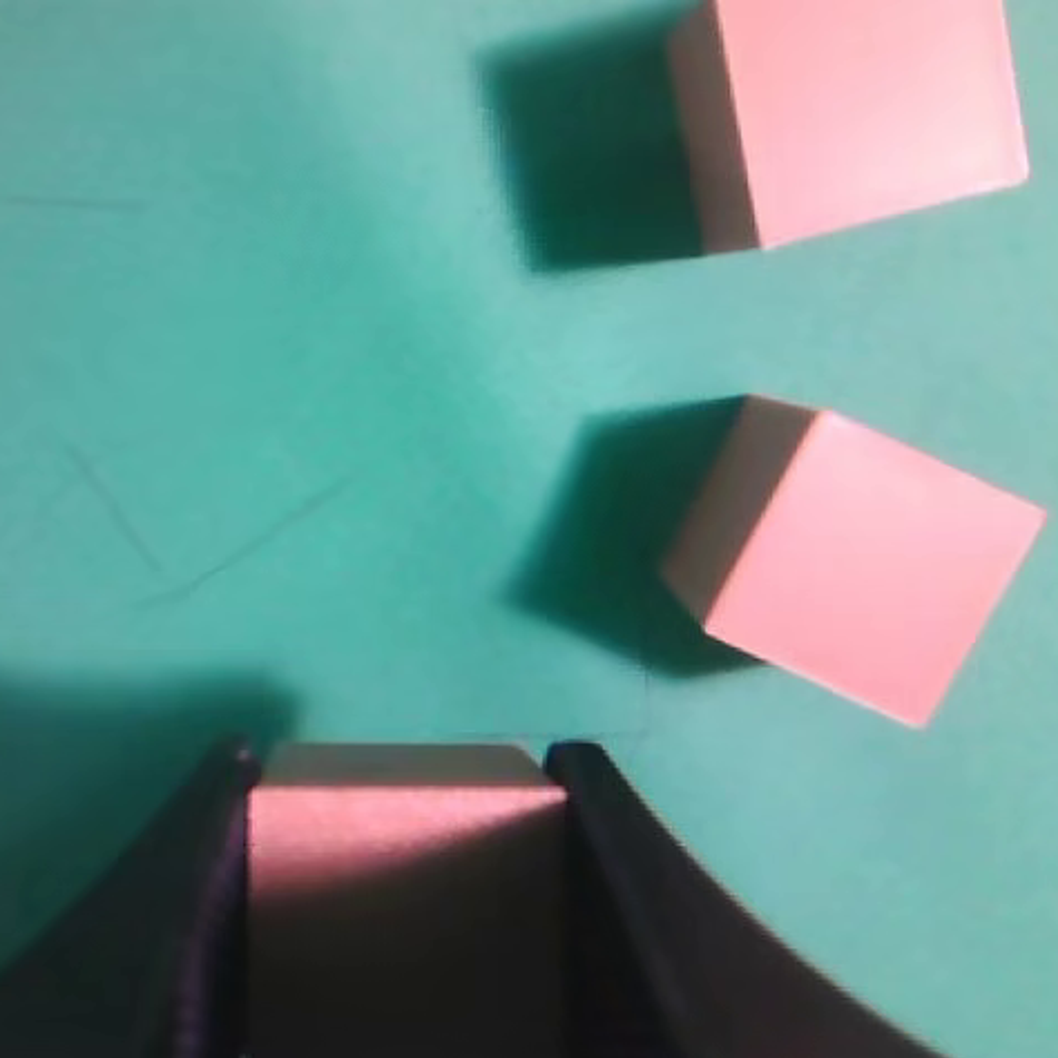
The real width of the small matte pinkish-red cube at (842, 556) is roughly 39mm.
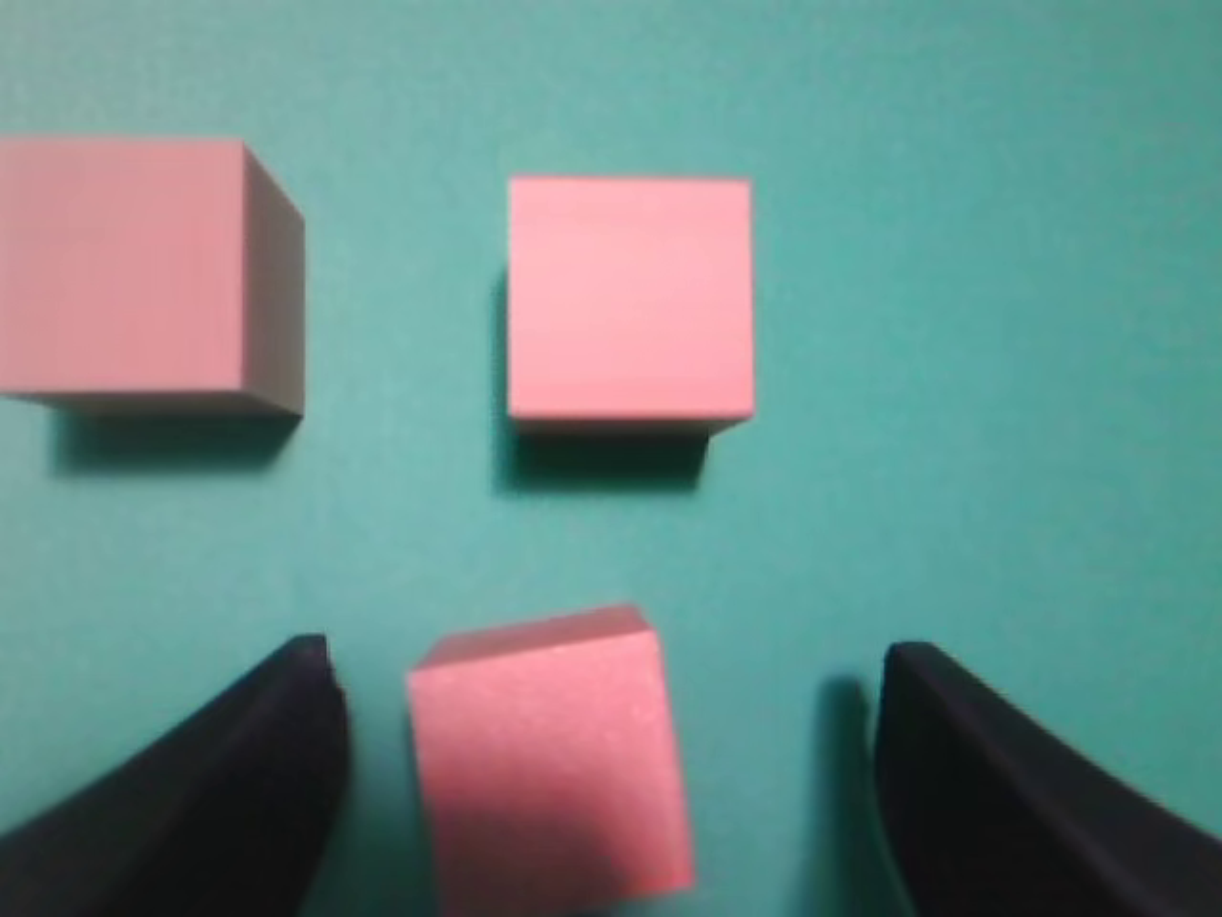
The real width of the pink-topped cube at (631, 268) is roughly 30mm.
